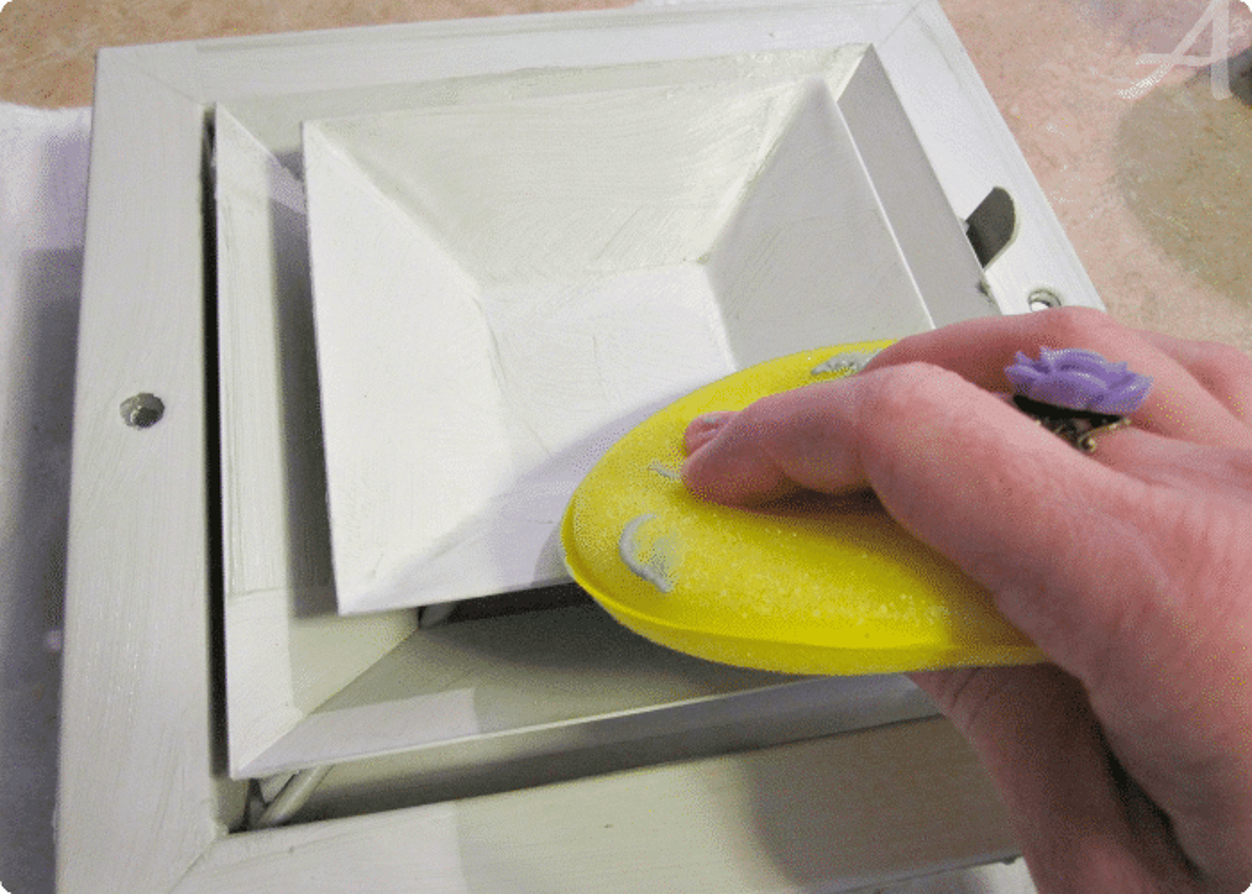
the purple flower ring range from camera: 14.6 centimeters
the yellow sponge range from camera: 17.2 centimeters
pixel (x=256, y=344) range from camera: 24.3 centimeters
pixel (x=1188, y=551) range from camera: 12.8 centimeters
pixel (x=959, y=635) range from camera: 15.2 centimeters
